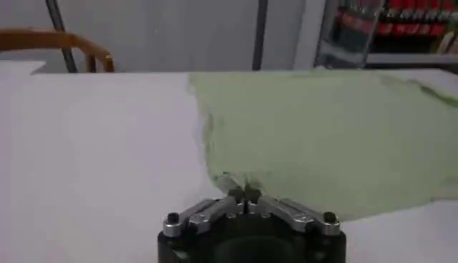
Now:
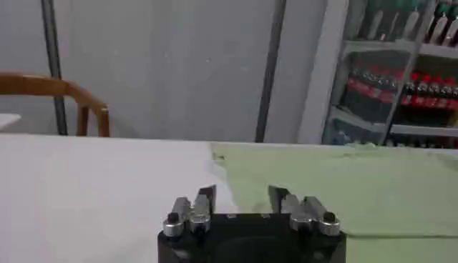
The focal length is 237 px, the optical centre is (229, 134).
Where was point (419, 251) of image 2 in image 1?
[309, 127]
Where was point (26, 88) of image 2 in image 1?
[37, 41]
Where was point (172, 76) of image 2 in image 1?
[166, 21]
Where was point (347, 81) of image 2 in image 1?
[336, 13]
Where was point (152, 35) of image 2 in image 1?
out of view
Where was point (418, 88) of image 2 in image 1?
[400, 16]
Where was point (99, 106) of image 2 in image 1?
[103, 54]
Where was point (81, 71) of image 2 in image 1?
[81, 22]
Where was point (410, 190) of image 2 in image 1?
[333, 98]
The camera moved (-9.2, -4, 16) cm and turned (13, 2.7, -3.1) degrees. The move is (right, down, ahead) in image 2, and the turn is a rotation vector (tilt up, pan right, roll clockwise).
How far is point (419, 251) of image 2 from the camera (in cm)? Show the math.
Same point in image 1: (309, 127)
Lens distortion: small
Without the rotation = (309, 127) rotated by (-13, -2.7, 3.1) degrees = (297, 185)
Shift in x = 297 - 419 = -122 px
Pixels from centre = 297 - 229 = 68 px
Depth = (focal length · move right - pixels from centre · move ahead) / shift = (237 · (-9.2) - 68 · 16) / (-122) = (-2180.4 - 1088) / (-122) = -3268.4 / (-122) = 26.8 cm
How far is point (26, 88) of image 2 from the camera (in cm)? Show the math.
Same point in image 1: (37, 41)
Lens distortion: small
Without the rotation = (37, 41) rotated by (-13, -2.7, 3.1) degrees = (35, 87)
Shift in x = 35 - 26 = 9 px, too small to triangulate
Estimated depth ≈ 98.7 cm
